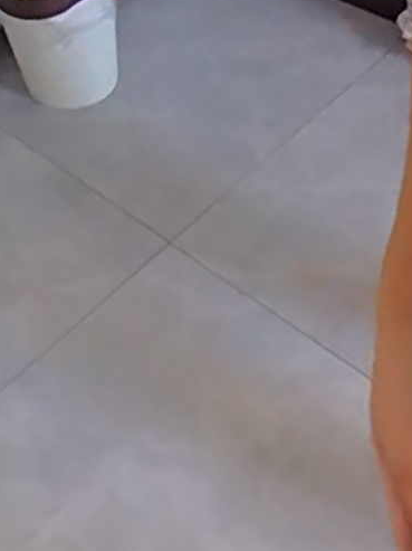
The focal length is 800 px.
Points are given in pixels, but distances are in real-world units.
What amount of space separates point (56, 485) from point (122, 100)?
3.056 feet

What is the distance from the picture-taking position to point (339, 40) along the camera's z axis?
1.726m

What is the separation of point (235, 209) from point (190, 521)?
22.70 inches

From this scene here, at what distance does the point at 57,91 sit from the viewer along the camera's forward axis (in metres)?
1.571

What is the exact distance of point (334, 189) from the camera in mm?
1527

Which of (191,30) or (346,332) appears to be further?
(191,30)

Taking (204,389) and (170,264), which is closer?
(204,389)

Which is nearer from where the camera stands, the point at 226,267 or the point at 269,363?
the point at 269,363

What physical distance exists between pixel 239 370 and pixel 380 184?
0.514m

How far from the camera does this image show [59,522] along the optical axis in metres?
1.133

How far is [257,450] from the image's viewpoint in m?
1.190

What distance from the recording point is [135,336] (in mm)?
1302

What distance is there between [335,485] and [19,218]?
2.745 feet

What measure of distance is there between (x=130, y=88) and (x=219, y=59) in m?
0.280

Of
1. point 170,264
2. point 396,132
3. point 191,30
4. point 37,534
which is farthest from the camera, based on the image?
point 191,30

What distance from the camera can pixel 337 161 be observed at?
61.27 inches

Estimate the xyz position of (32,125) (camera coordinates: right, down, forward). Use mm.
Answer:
(-378, -326, 1713)

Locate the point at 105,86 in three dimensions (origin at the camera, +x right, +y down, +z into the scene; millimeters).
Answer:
(-219, -411, 1706)

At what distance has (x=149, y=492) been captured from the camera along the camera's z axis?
1163 mm

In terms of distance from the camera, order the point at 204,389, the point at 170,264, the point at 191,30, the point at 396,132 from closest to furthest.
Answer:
the point at 204,389
the point at 170,264
the point at 396,132
the point at 191,30

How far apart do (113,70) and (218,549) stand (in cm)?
100.1

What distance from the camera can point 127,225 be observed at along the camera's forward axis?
143.5 centimetres

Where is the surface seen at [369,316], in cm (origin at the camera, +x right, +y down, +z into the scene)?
(27.6, 6.8, 137.5)
